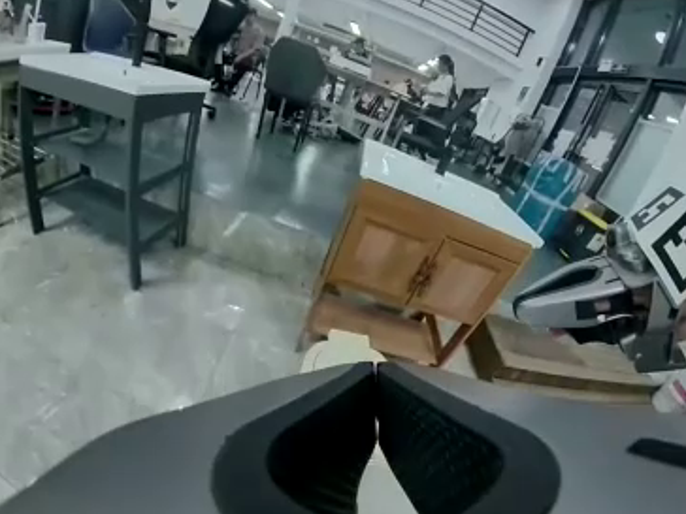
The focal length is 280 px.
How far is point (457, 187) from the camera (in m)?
1.003
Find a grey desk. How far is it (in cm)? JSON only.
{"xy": [127, 121], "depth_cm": 64.6}
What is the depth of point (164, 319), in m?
0.894
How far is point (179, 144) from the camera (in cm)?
145.0
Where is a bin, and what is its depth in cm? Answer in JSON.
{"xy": [336, 349], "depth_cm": 65.2}
